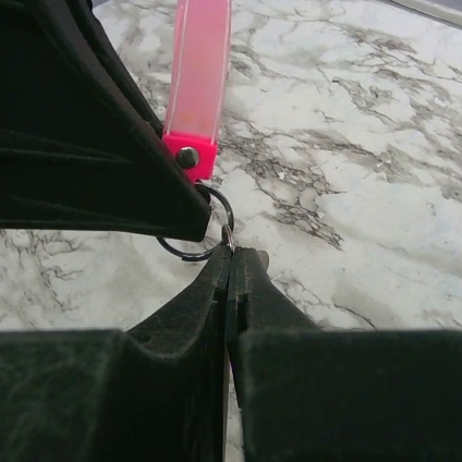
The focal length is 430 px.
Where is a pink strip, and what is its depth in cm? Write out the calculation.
Pixel: (202, 23)
Opposite edges: (173, 73), (225, 78)
Size in the image = √((225 - 173)² + (78 - 73)²) = 52 px
Physical size ≈ 1.8 cm
Depth = focal length × physical size / size in the image = 430 × 1.8 / 52 = 14.9 cm
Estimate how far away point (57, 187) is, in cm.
13.3
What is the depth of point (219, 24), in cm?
15.2
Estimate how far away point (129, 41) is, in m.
0.566
